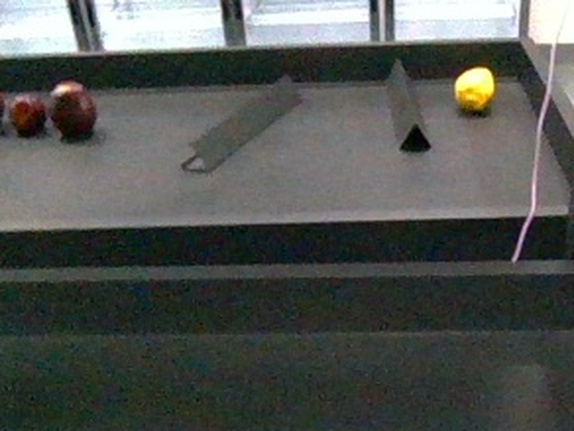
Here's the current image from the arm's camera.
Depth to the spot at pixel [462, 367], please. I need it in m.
~0.74 m
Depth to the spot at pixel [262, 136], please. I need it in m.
~1.33 m
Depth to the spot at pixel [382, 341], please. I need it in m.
~0.79 m
